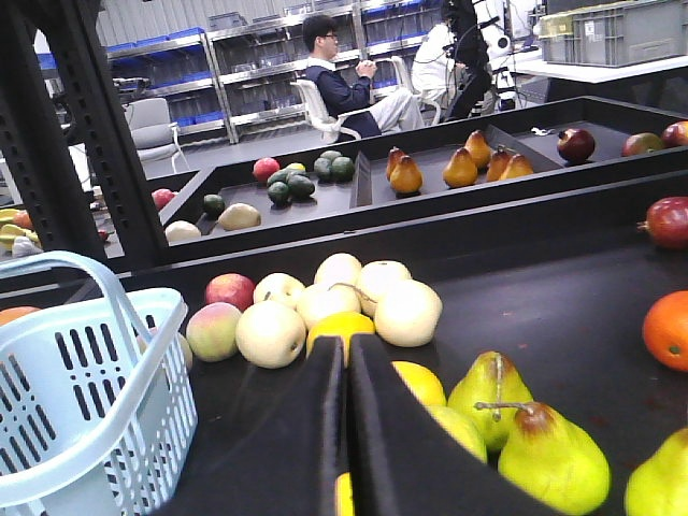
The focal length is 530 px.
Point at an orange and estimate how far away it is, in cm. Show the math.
Location: (664, 325)
Edges: (665, 296), (665, 364)
Apparent size = 364 - 296 = 68 px
Real size ~ 6.6 cm
Depth = focal length * real size / apparent size = 530 * 6.6 / 68 = 51.4 cm
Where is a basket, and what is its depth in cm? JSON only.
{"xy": [66, 435], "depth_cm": 59.0}
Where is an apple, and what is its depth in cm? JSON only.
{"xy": [576, 142], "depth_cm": 117.7}
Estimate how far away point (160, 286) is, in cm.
88.8
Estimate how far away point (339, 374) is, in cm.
9.7
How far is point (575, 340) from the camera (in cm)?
60.3
